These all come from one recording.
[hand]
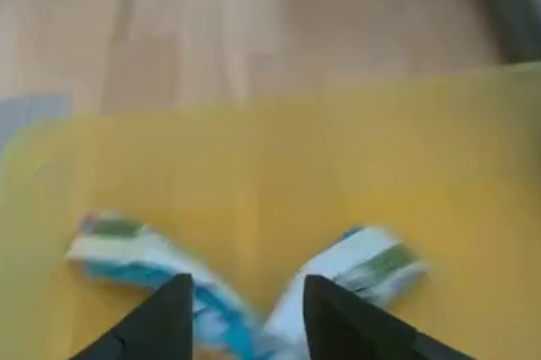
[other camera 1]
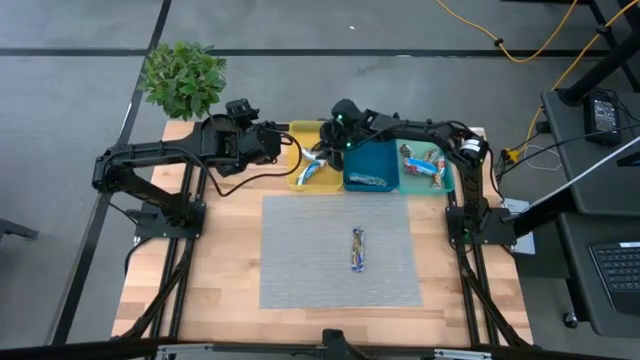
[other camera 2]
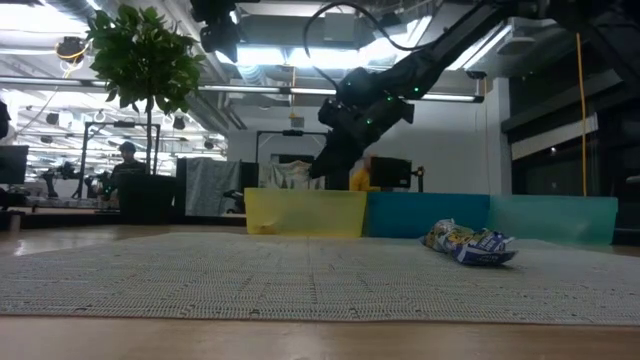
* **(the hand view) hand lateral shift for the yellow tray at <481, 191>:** Right by 4.9 inches
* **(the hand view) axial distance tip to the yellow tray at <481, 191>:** 4.4 inches
